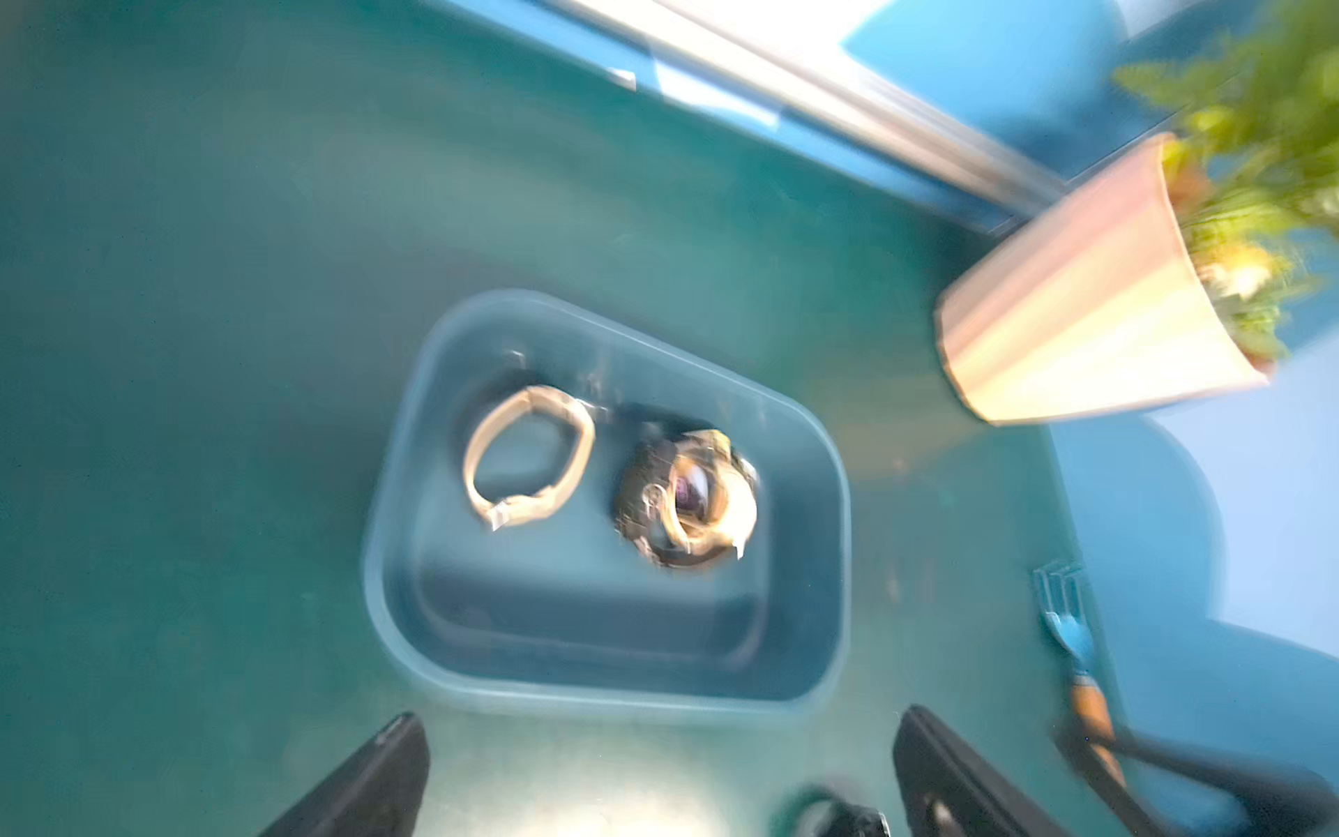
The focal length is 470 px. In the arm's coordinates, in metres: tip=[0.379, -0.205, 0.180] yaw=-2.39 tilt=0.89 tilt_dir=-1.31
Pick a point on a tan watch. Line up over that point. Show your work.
Tan watch: pixel (518, 510)
Where the gripper would land: (494, 640)
Error right in the picture ≈ 0.002 m
Error up in the picture ≈ 0.058 m
Picture right, in the arm's axes = (cos(yaw), sin(yaw)) = (cos(-2.39), sin(-2.39)) = (-0.731, -0.683)
Picture up, in the arm's axes = (-sin(yaw), cos(yaw)) = (0.683, -0.731)
Move = error right · picture right + error up · picture up = 0.002 · (-0.731, -0.683) + 0.058 · (0.683, -0.731) = (0.038, -0.044) m
Target = tip + move = (0.379, -0.205) + (0.038, -0.044) = (0.417, -0.249) m
Length of the move = √(0.038² + (-0.044)²) = 0.058 m
Lined up already (within 0.02 m)? 0.058 ≥ 0.02, so no
